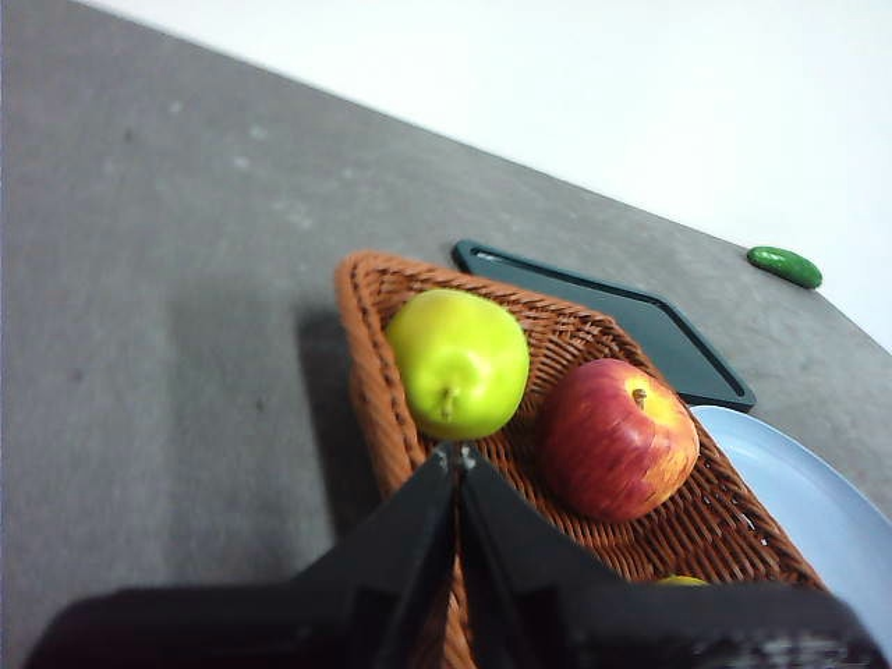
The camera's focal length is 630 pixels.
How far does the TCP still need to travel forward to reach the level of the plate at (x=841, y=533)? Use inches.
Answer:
10.5 in
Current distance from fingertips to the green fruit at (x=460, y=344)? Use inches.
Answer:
5.3 in
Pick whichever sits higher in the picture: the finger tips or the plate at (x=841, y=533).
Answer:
the finger tips
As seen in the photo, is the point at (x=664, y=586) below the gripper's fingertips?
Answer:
yes
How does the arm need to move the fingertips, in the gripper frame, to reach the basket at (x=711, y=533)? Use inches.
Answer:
right 4.8 in, down 4.9 in and forward 5.5 in
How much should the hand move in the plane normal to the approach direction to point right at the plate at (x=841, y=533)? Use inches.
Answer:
right 11.0 in and down 8.8 in
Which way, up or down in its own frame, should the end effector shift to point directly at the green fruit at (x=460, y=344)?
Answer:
down
